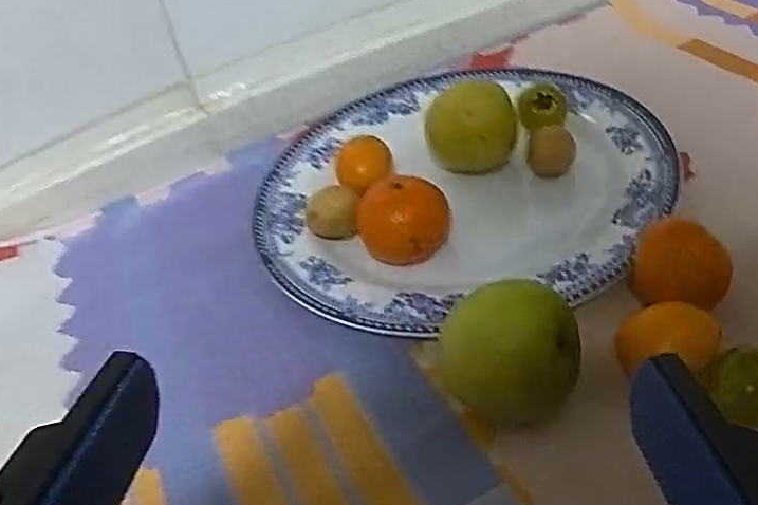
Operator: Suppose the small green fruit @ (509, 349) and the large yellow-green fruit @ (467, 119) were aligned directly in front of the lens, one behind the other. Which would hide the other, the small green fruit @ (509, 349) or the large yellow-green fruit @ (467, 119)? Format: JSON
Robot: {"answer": "the small green fruit"}
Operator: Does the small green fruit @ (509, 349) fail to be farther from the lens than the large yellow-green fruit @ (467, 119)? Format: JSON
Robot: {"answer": "yes"}
